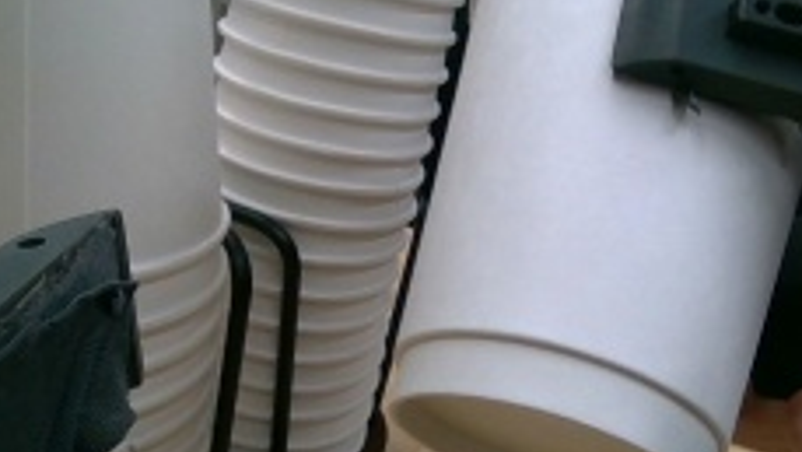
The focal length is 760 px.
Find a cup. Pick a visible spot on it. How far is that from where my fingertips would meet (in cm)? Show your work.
Where the fingertips would meet: pixel (497, 274), depth ≈ 11.4 cm
Cup: pixel (611, 204), depth ≈ 12.9 cm
Ahead = object depth - fingertip depth = 12.9 - 11.4 = 1.5 cm
Right of the fingertips ≈ 2.1 cm
Down from the fingertips ≈ -1.1 cm
Distance = sqrt(ahead^2 + right^2 + down^2) = sqrt(1.5^2 + 2.1^2 + (-1.1)^2) = 2.8 cm
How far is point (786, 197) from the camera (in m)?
0.141
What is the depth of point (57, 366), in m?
0.078
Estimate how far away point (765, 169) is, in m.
0.136
